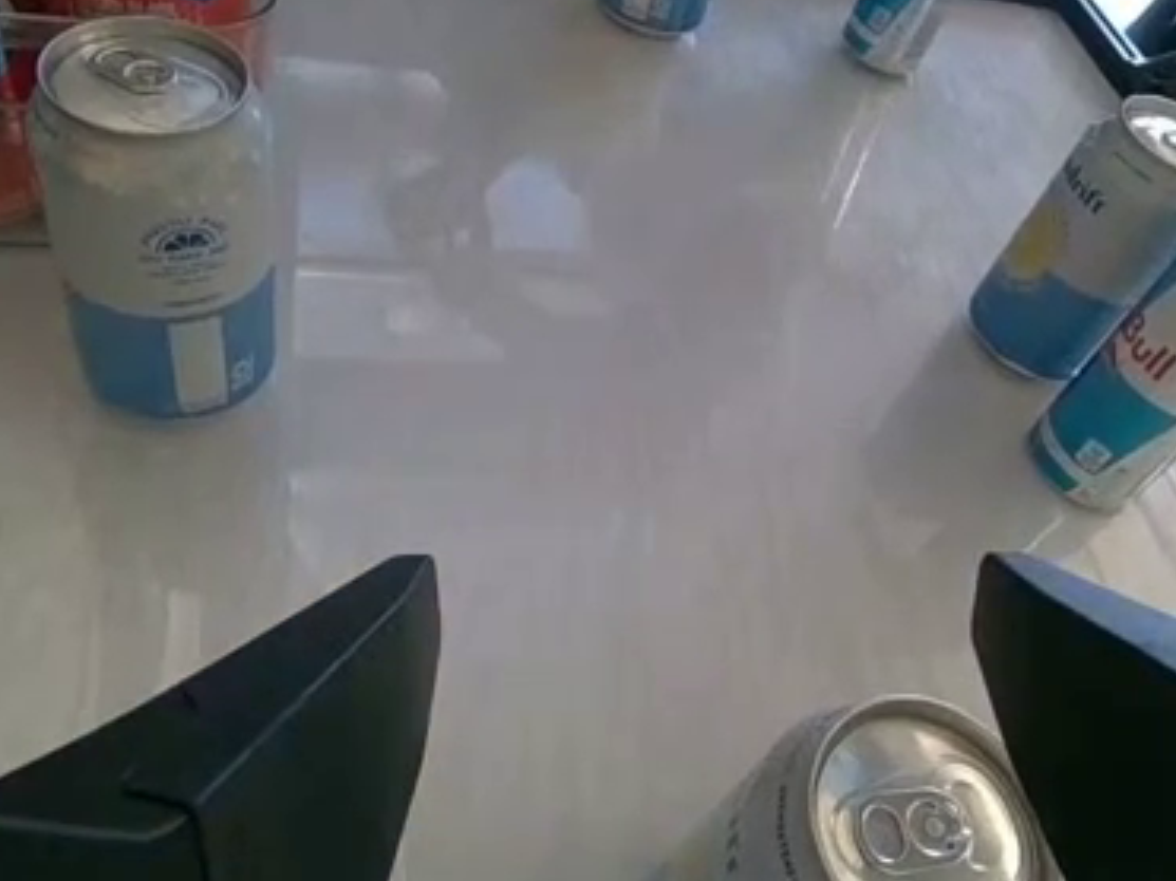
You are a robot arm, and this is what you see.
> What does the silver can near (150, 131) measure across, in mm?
61 mm.
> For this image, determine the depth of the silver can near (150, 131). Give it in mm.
271 mm.
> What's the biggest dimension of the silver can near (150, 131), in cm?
12.3 cm.
